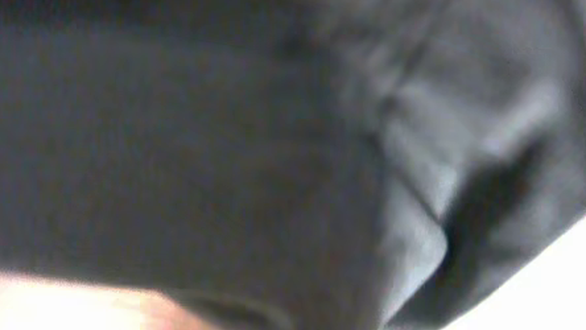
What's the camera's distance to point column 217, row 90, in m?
0.185
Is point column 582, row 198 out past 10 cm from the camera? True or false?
True
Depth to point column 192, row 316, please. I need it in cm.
23.3
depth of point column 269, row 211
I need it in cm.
19.0
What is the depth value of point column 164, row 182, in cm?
19.9
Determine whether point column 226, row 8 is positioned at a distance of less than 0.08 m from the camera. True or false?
False
